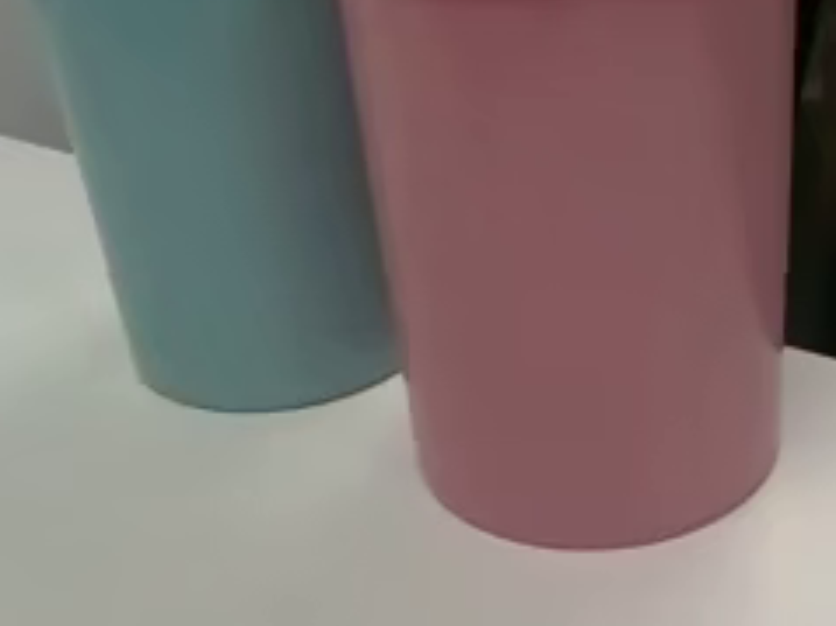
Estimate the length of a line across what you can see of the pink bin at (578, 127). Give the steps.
Physical span ≈ 14.1 cm
Edge pixels: (376, 195), (785, 195)
Span in the image = 785 − 376 = 409 px
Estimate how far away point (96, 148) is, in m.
0.549
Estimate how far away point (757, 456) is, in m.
0.524
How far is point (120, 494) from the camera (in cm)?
55.3
